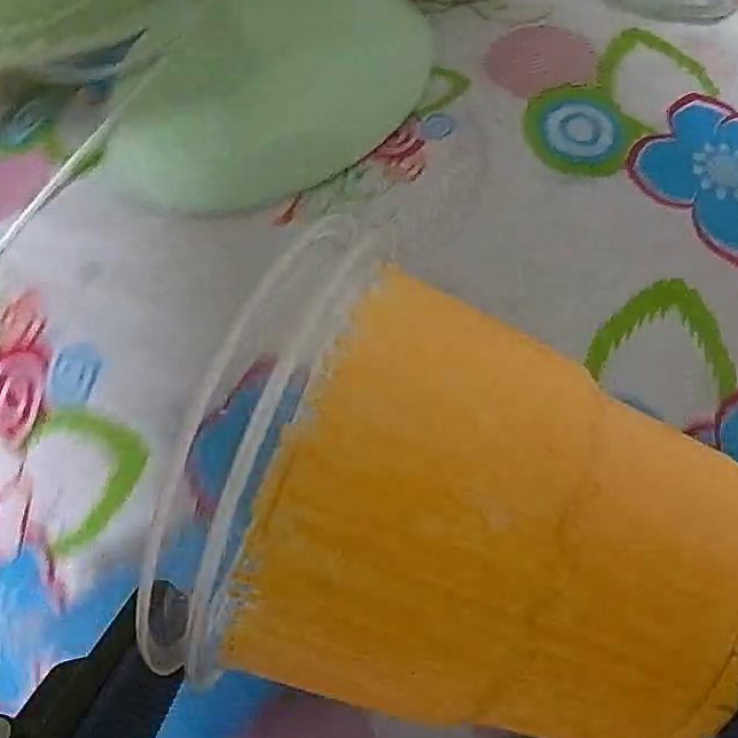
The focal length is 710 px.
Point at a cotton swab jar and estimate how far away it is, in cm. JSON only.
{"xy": [454, 538], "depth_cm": 7.8}
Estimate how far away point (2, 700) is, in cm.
22.7
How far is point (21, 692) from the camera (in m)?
0.228
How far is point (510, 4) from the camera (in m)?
0.334
